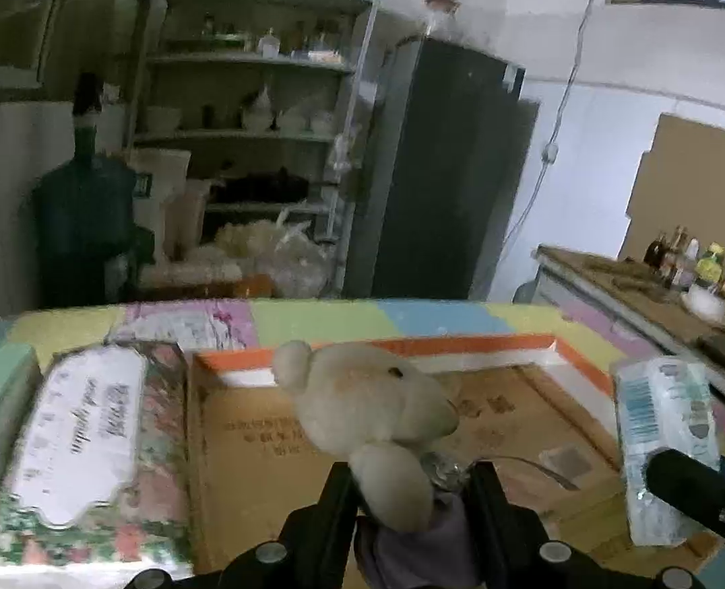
> Camera distance of the spot at <557, 340>? Report lengths in centimeters.
Roughly 33.8 centimeters.
> Would the spot at <424, 233> be more than 100 centimeters from the camera in this shot? (Y/N)
Y.
> For the spot at <703, 358> and the spot at <69, 397>, which is farther from the camera?
The spot at <703, 358>.
> In this picture, how far from the camera is the spot at <560, 216>? Report lengths in centimeters.
Roughly 178.3 centimeters.
> What's the distance from my viewpoint to the spot at <695, 466>? Report lengths in centimeters.
Roughly 10.2 centimeters.
